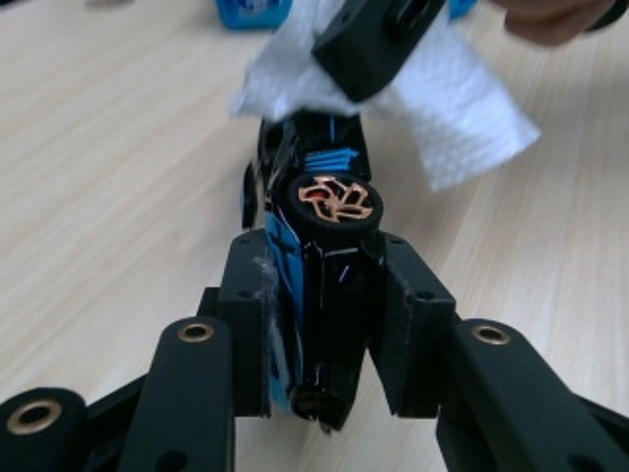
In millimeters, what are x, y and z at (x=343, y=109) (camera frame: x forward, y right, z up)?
(116, 7, 34)

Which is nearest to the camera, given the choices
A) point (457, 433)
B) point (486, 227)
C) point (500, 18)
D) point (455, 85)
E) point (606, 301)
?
point (457, 433)

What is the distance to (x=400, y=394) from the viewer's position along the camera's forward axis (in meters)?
0.08

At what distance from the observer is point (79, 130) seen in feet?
0.80

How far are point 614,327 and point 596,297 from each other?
1.3 cm

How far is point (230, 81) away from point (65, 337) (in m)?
0.20

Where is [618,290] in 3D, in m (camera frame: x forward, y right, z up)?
(0.174, 0.117, -0.021)

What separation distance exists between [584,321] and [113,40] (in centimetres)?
36.5

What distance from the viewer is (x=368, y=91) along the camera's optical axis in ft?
0.40

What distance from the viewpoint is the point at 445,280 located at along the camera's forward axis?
176mm

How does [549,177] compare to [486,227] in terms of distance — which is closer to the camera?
[486,227]

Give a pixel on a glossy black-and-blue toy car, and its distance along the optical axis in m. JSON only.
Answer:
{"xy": [319, 266], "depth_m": 0.081}

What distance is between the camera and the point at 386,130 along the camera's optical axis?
9.71 inches

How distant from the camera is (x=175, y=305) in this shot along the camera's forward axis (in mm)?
164

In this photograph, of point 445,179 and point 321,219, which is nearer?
point 321,219

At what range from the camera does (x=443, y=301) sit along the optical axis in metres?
0.07

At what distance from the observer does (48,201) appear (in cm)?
20.4
